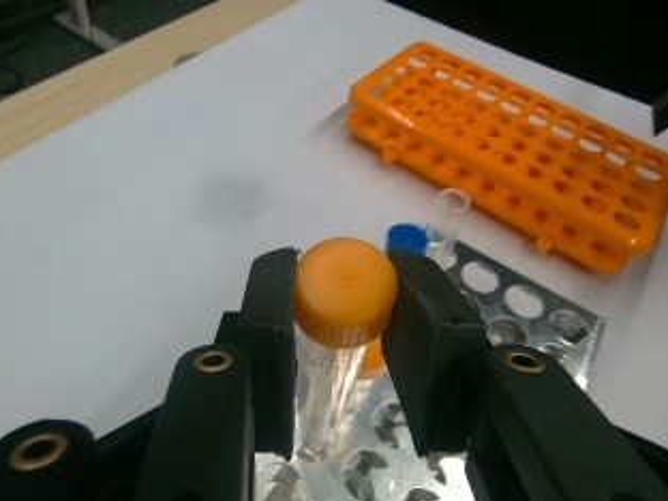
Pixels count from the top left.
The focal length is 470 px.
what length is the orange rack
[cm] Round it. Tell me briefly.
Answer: I'd guess 24 centimetres.
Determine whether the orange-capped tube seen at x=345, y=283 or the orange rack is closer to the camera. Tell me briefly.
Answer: I'd say the orange-capped tube.
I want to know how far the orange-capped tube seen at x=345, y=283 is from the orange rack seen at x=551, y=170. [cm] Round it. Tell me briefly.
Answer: roughly 30 centimetres
